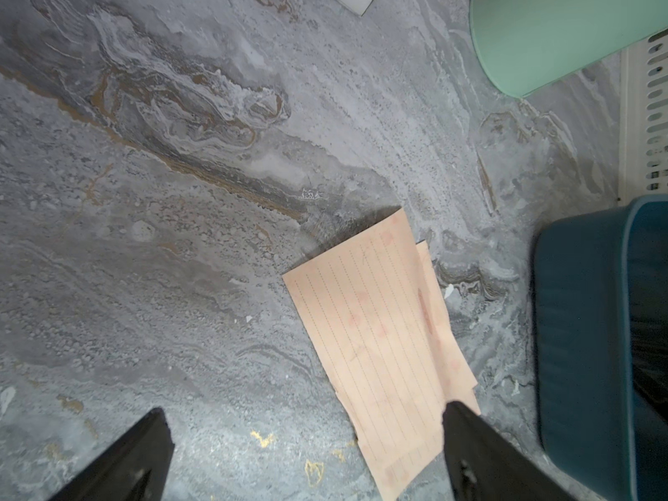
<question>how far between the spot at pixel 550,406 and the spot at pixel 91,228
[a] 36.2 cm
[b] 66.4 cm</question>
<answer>[a] 36.2 cm</answer>
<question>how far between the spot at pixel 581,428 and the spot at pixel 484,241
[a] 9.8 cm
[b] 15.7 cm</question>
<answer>[b] 15.7 cm</answer>
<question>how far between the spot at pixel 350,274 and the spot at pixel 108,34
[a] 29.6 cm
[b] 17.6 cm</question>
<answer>[b] 17.6 cm</answer>
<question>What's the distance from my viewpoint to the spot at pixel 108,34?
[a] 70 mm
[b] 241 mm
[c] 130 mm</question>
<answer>[c] 130 mm</answer>
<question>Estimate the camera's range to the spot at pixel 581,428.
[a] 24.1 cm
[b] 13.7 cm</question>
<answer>[a] 24.1 cm</answer>
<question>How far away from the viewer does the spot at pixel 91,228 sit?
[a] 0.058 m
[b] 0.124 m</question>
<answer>[b] 0.124 m</answer>
